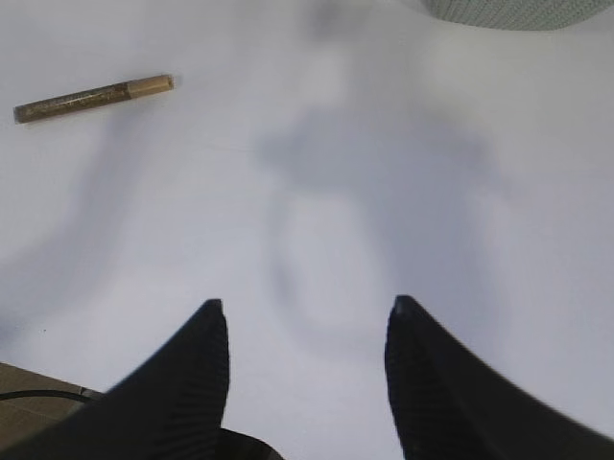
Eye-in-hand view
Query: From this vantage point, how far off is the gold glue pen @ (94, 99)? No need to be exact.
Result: Around 15 in.
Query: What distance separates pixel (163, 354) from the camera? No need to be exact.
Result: 4 in.
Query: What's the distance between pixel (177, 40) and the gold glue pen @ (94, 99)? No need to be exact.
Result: roughly 3 in
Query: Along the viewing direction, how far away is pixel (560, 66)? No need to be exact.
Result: It's roughly 14 in from the lens.
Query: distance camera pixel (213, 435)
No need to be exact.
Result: The camera is 4 in from pixel (213, 435).
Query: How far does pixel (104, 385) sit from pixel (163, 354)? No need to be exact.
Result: Just about 13 in.
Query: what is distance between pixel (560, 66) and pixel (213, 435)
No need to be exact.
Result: Looks like 14 in.
